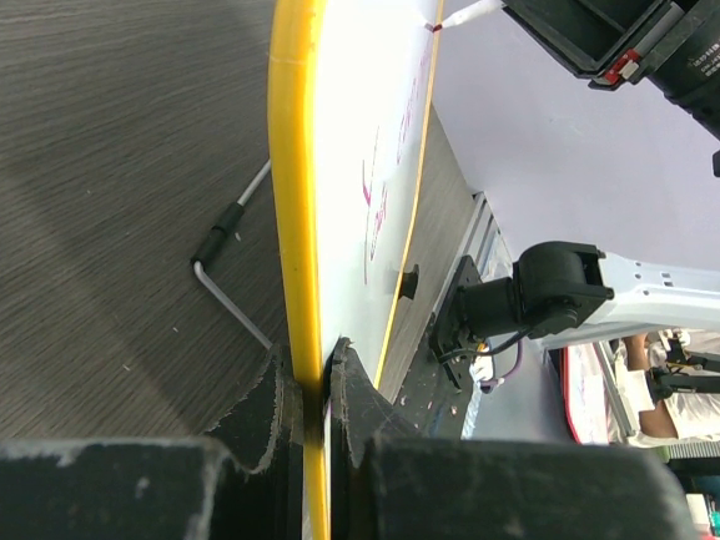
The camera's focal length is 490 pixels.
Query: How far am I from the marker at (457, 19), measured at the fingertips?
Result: 26.8 cm
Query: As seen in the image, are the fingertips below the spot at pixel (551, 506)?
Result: no
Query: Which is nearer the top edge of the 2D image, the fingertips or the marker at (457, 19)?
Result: the marker at (457, 19)
